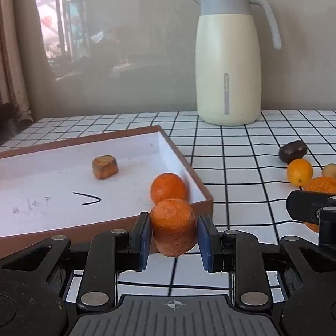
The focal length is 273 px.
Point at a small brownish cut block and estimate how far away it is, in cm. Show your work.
Location: (105, 167)
Endpoints: (92, 170), (117, 164)
Apparent size = √((117 - 92)² + (170 - 164)²) = 26 px
Physical size ≈ 3.4 cm
Depth = focal length · physical size / apparent size = 273 · 3.4 / 26 = 35.7 cm
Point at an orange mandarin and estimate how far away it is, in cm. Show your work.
Location: (168, 188)
Endpoints: (150, 190), (186, 186)
Apparent size = √((186 - 150)² + (190 - 186)²) = 36 px
Physical size ≈ 3.8 cm
Depth = focal length · physical size / apparent size = 273 · 3.8 / 36 = 28.8 cm
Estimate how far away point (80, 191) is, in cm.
32.7
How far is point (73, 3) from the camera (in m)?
0.570
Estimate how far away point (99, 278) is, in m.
0.069
